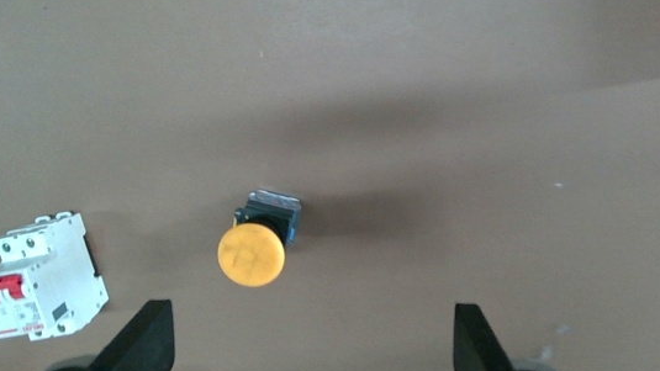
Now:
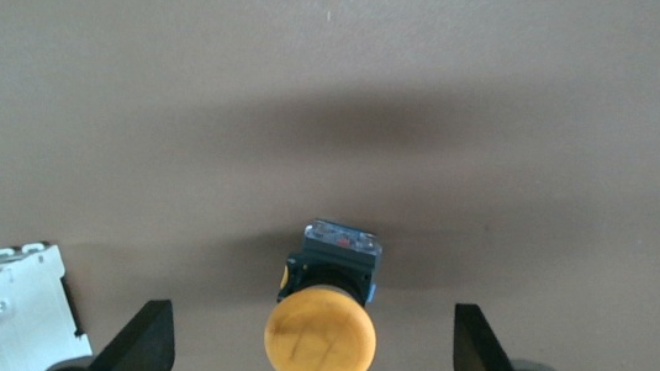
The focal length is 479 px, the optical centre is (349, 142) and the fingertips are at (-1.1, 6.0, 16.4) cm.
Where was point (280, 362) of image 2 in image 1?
[227, 268]
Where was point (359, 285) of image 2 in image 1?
[280, 226]
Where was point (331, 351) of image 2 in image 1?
[257, 260]
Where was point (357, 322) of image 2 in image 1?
[271, 241]
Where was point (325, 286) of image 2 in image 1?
[254, 223]
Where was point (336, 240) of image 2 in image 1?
[269, 201]
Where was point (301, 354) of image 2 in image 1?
[239, 262]
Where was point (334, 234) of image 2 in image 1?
[269, 198]
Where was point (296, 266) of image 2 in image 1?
[241, 217]
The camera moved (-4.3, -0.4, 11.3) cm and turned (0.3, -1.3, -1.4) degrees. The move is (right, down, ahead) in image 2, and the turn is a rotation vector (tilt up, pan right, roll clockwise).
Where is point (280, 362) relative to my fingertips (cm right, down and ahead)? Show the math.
Match in image 1: (227, 268)
Lens distortion: small
With the camera's turn undone = (227, 268) rotated by (-0.3, 1.3, 1.4) degrees = (235, 267)
Disparity in y = 267 - 362 = -95 px
Pixels from centre = 267 - 142 = 125 px
Depth = (focal length * move down - pixels from centre * move ahead) / disparity = (479 * (-0.4) - 125 * 11.3) / (-95) = (-191.6 - 1412.5) / (-95) = -1604.1 / (-95) = 16.9 cm
Right of the camera = (x - centre x) * depth / focal length = (280 - 349) * 16.9 / 479 = -2.4 cm
Down from the camera = (y - centre y) * depth / focal length = (362 - 142) * 16.9 / 479 = 7.8 cm
Offset = (right, down, depth) - fingertips = (-2.4, 7.8, 16.9) - (-1.1, 6.0, 16.4) = (-1.3, 1.8, 0.5) cm
Would the fingertips close on that exact spot? no
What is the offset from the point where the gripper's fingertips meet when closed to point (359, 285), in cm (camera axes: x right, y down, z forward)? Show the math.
Match in image 1: (280, 226)
Lens distortion: small
With the camera's turn undone = (280, 226) rotated by (-0.3, 1.3, 1.4) degrees = (289, 227)
Disparity in x = 289 - 359 = -70 px
Pixels from centre = 289 - 349 = -60 px
Depth = (focal length * move right - pixels from centre * move ahead) / disparity = (479 * (-4.3) - (-60) * 11.3) / (-70) = (-2059.7 - (-678)) / (-70) = -1381.7 / (-70) = 19.7 cm
Right of the camera = (x - centre x) * depth / focal length = (359 - 349) * 19.7 / 479 = 0.4 cm
Down from the camera = (y - centre y) * depth / focal length = (285 - 142) * 19.7 / 479 = 5.9 cm
Offset = (right, down, depth) - fingertips = (0.4, 5.9, 19.7) - (-1.1, 6.0, 16.4) = (1.5, -0.1, 3.3) cm
Would the fingertips close on that exact spot? no
